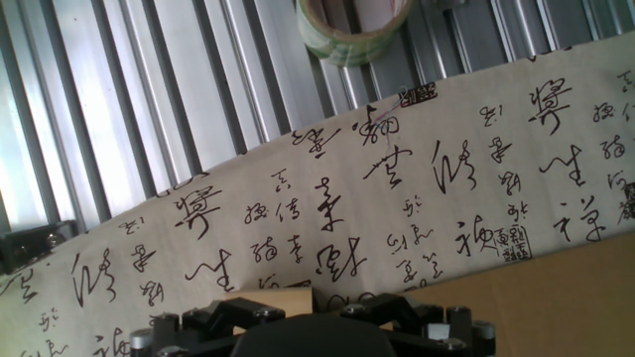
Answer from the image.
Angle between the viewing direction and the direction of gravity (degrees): 3°
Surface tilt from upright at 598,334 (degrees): 90°
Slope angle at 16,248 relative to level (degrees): 61°
